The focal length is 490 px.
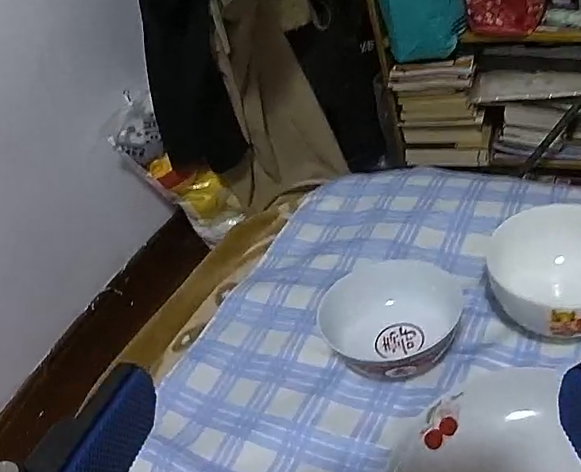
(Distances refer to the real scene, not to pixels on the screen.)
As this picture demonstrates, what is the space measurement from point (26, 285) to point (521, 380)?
41.67 inches

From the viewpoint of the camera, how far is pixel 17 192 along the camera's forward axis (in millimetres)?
985

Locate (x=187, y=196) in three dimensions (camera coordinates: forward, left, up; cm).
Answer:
(120.6, 25.9, 9.7)

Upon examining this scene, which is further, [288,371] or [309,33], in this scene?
[309,33]

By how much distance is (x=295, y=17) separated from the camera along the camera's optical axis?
1037 mm

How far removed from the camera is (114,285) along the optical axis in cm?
123.5

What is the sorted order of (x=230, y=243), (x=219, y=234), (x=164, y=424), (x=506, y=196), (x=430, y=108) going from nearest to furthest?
(x=164, y=424) < (x=506, y=196) < (x=230, y=243) < (x=430, y=108) < (x=219, y=234)

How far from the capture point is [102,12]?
3.528 ft

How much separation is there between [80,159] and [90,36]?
0.983ft

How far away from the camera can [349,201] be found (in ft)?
1.992

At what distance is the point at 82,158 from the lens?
1.109 m

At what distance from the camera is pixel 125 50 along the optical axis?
3.780 ft

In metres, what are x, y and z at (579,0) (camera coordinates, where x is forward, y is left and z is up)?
(0.856, -0.621, 0.527)

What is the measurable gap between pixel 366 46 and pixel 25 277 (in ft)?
3.237

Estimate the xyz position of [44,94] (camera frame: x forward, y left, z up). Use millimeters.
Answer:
(1000, 578, 318)

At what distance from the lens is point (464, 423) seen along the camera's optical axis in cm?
32.2

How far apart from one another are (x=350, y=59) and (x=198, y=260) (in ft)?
2.333

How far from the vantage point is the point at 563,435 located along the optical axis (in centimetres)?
28.7

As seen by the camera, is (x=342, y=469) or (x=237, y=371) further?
(x=237, y=371)

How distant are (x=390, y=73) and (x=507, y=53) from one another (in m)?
0.280

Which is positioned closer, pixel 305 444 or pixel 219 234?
pixel 305 444

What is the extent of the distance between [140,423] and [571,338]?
14.41 inches

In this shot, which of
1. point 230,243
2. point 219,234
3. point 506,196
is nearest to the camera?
point 506,196
